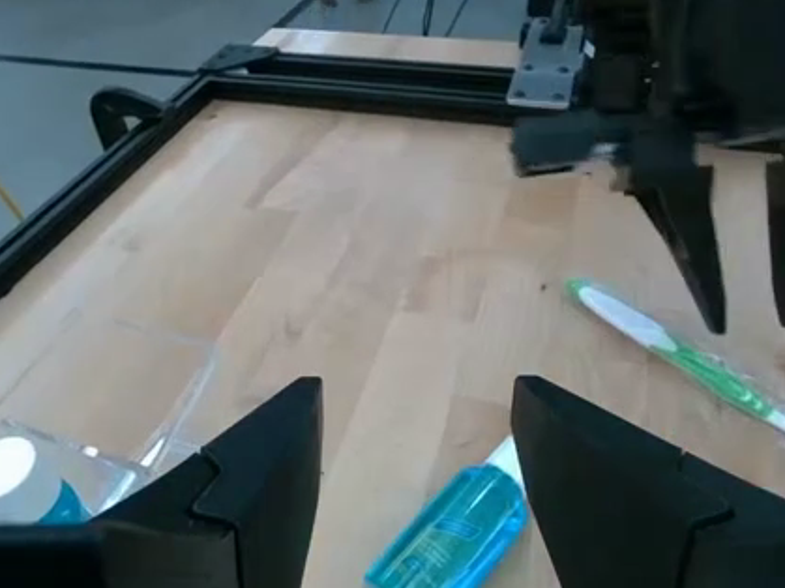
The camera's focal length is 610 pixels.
Tell me the sideways distance I'd have to cover to line up with the blue tube at (452, 532). Report lengths in m. A rough figure will do. 0.03 to the right
To aim at the blue tube at (452, 532), must I shift up or down in what my camera sees? down
the depth at the blue tube at (452, 532) in m? A rough figure will do. Digits only. 0.24
